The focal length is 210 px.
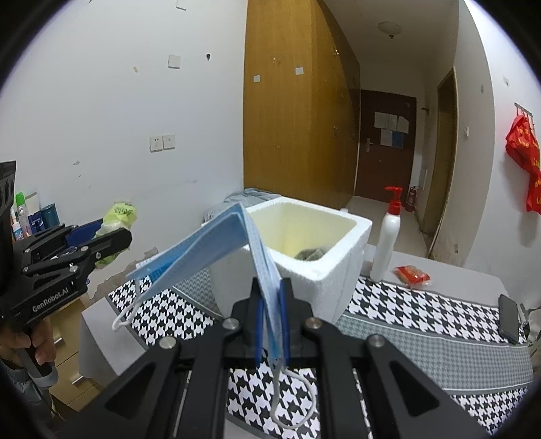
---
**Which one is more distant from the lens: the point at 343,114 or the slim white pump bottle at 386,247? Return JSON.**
{"estimate": "point at 343,114"}

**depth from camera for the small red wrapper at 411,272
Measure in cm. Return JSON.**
{"estimate_cm": 38}

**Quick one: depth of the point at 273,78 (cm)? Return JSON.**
{"estimate_cm": 125}

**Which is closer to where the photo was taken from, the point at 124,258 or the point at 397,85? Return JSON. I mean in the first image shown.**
{"estimate": "point at 124,258"}

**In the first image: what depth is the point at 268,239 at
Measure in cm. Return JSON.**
{"estimate_cm": 35}

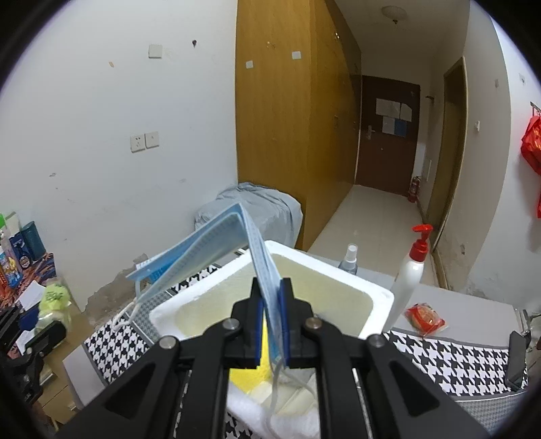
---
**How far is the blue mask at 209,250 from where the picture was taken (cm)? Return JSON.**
{"estimate_cm": 12}

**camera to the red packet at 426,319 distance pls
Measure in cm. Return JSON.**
{"estimate_cm": 28}

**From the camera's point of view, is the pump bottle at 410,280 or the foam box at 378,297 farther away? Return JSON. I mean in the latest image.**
{"estimate": "pump bottle"}

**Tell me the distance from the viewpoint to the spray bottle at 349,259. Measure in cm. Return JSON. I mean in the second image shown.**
{"estimate_cm": 32}

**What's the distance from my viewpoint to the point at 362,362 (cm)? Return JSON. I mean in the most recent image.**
{"estimate_cm": 6}

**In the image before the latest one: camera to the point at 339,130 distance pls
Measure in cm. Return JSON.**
{"estimate_cm": 199}

